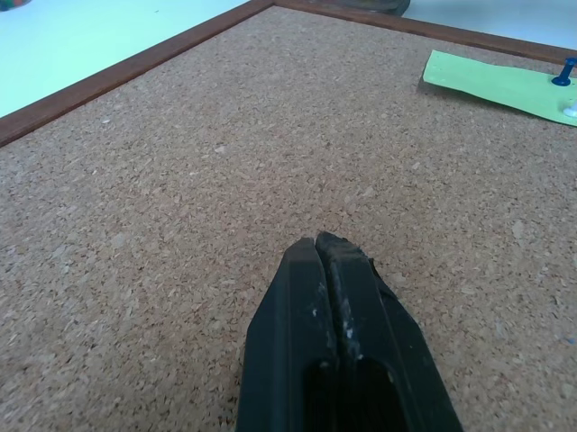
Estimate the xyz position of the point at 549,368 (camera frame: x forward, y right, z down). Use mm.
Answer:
(84, 63, 36)

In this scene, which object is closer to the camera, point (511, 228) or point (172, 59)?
point (511, 228)

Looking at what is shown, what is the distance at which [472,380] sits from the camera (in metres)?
0.082

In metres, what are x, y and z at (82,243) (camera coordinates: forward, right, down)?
(0.110, -0.066, 0.008)

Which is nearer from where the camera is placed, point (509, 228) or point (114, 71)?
point (509, 228)

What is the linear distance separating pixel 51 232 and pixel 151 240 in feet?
0.112

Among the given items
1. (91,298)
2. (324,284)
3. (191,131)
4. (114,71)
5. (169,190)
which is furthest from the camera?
(114,71)

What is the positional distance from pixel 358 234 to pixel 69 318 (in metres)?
0.086

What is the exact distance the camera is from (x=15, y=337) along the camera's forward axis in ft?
0.293

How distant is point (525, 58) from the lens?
0.648 feet

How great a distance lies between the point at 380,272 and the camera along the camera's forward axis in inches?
4.03

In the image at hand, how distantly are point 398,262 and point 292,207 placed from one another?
0.128 feet

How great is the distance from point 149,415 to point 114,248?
5.2cm

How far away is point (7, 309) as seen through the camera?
9.5 cm

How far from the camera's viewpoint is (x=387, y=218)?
11.6cm

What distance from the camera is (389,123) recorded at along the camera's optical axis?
153 mm

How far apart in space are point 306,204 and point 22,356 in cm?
9.0

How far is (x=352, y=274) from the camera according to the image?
0.074 meters

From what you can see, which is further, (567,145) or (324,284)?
(567,145)

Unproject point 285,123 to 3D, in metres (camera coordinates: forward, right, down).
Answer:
(0.153, -0.002, -0.042)

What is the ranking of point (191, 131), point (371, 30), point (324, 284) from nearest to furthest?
point (324, 284)
point (191, 131)
point (371, 30)

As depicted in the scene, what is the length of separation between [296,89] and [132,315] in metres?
0.129

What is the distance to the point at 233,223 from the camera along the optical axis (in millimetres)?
115
